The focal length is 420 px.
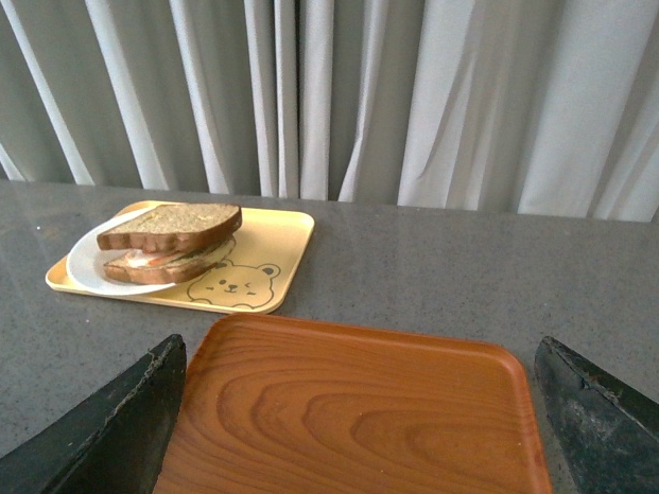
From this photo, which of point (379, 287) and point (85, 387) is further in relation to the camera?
point (379, 287)

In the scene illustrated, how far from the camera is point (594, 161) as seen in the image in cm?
57.4

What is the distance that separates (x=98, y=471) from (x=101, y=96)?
0.779m

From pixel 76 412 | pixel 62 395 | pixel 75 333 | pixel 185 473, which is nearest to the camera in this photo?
pixel 76 412

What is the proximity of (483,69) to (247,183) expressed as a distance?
16.14 inches

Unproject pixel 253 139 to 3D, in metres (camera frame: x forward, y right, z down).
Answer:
(0.689, -0.124, -0.175)

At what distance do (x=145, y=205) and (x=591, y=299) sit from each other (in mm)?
650

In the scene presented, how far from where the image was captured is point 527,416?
1.135ft

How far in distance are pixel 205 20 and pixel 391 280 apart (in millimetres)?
440

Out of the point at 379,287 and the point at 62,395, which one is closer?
the point at 62,395

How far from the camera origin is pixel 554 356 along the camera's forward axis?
0.092m

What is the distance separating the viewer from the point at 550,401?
0.093m

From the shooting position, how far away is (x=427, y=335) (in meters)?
0.426

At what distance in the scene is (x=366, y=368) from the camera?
15.69 inches

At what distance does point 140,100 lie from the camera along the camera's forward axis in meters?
0.661

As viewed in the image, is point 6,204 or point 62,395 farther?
point 6,204

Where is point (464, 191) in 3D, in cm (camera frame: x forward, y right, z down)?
(64.9, 20.6, -8.5)

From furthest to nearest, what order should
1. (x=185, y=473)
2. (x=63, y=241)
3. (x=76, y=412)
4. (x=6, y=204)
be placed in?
(x=6, y=204), (x=63, y=241), (x=185, y=473), (x=76, y=412)

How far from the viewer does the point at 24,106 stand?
72.9cm

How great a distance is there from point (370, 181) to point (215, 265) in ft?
0.918

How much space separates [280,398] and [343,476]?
8.8 centimetres

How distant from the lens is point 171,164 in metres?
0.736

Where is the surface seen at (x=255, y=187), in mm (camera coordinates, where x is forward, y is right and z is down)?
(740, -130, -105)
